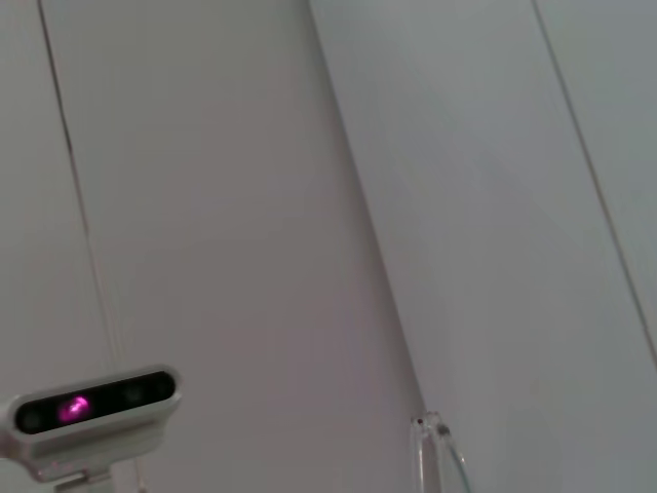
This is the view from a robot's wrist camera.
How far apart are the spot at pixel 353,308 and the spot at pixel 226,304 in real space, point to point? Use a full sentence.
The direct distance between the spot at pixel 353,308 and the spot at pixel 226,304 works out to 160 mm.
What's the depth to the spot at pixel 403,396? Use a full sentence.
The distance from the camera to the spot at pixel 403,396 is 781 mm.
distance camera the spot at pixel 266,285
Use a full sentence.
In this image, the depth of the spot at pixel 266,285 is roughly 747 mm.
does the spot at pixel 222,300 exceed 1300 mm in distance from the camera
no
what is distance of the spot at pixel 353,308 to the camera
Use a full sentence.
The spot at pixel 353,308 sits 780 mm from the camera.
